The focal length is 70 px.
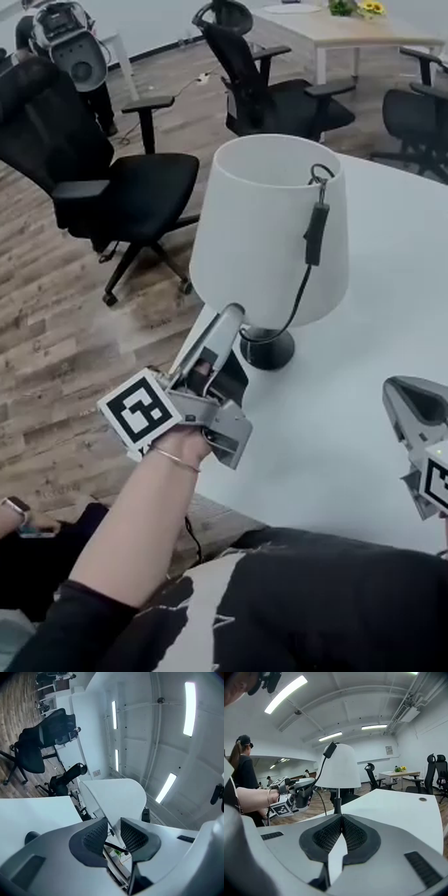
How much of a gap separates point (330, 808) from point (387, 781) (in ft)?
5.895

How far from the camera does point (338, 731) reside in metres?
3.044

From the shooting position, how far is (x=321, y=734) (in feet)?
10.104

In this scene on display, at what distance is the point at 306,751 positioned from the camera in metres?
3.910

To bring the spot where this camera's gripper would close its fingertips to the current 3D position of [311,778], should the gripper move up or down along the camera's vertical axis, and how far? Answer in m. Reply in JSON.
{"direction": "up", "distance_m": 0.071}

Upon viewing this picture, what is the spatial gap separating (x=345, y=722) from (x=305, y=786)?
3840mm

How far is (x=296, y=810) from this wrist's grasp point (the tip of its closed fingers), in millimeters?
196

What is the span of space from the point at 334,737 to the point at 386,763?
3.558m

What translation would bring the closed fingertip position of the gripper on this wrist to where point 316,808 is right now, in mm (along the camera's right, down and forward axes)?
(-654, 769, 1998)

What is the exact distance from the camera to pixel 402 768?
1.376m

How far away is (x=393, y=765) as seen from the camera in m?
3.136

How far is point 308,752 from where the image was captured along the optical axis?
407.0 cm

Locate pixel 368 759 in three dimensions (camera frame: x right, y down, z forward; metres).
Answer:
(2.013, -1.546, 3.675)

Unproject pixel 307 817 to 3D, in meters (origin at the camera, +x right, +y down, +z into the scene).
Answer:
(-0.805, 0.928, 1.678)

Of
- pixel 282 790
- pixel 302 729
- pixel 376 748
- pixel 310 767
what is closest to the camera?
pixel 282 790

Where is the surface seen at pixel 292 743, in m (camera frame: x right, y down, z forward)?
(-2.391, -2.177, 2.963)

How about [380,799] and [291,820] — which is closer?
[380,799]

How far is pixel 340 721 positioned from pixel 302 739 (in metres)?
2.470

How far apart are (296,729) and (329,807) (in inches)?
151.71

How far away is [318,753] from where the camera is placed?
4626mm

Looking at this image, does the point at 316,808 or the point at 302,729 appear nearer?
the point at 316,808

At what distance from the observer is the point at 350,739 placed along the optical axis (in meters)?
3.756

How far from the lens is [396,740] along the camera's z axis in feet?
8.688

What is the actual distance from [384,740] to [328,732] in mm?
3317

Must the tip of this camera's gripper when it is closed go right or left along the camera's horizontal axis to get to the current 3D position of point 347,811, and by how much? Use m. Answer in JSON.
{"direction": "right", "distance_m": 0.076}

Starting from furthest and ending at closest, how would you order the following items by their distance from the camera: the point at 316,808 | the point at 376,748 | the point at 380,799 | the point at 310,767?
1. the point at 310,767
2. the point at 376,748
3. the point at 316,808
4. the point at 380,799

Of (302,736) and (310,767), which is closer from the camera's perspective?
(302,736)
